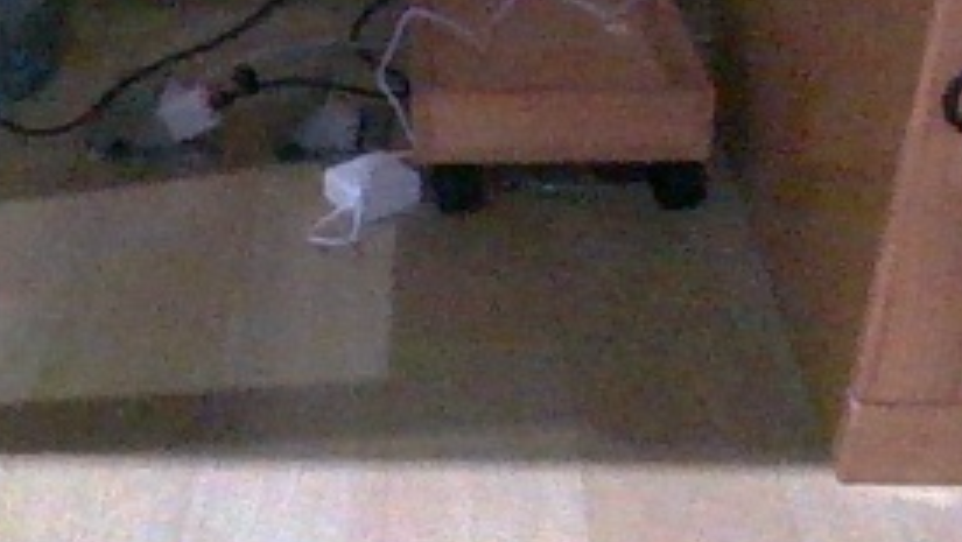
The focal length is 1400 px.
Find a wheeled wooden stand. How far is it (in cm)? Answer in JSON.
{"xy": [648, 96], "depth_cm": 117.3}
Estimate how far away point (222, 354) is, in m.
1.01
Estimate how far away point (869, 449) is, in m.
0.89
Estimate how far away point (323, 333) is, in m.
1.03
